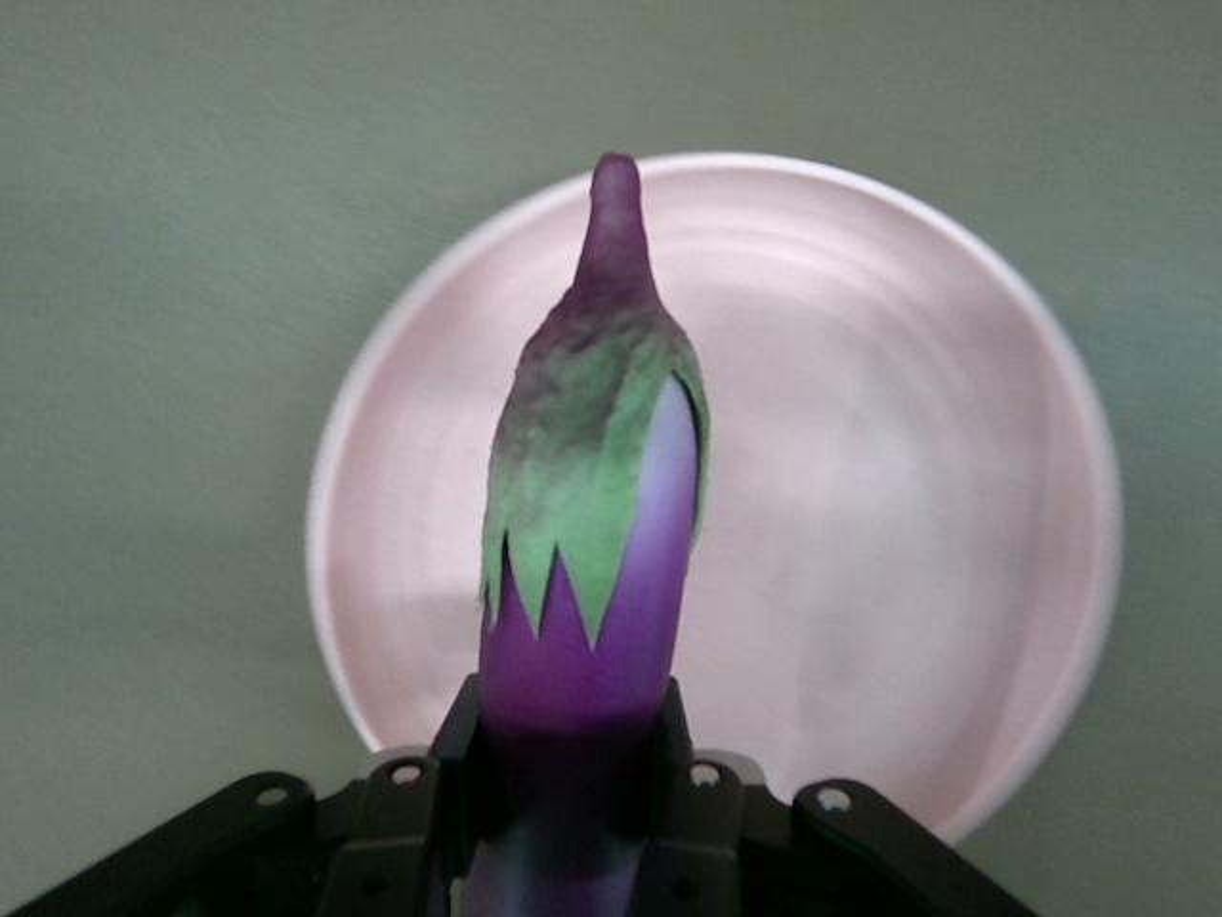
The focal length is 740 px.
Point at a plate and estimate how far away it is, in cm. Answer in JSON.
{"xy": [898, 606], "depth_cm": 20.5}
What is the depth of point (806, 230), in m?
0.177
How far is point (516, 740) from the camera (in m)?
0.116
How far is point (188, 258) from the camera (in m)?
0.191
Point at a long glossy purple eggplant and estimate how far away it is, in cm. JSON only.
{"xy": [600, 447], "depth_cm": 10.4}
